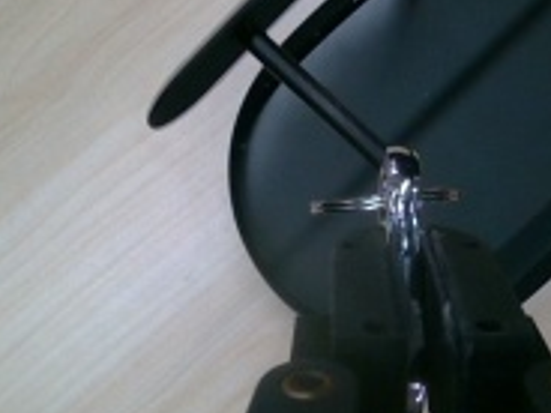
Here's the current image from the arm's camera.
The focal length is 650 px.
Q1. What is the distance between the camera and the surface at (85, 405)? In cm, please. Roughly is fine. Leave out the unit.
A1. 31

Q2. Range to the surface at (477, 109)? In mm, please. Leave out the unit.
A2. 300

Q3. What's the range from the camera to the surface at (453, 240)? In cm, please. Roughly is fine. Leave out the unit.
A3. 10

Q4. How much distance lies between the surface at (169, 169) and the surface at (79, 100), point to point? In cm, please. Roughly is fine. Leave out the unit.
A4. 5

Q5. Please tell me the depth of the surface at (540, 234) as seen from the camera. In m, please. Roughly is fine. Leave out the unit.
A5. 0.30

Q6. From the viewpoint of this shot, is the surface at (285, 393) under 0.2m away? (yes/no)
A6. Yes.

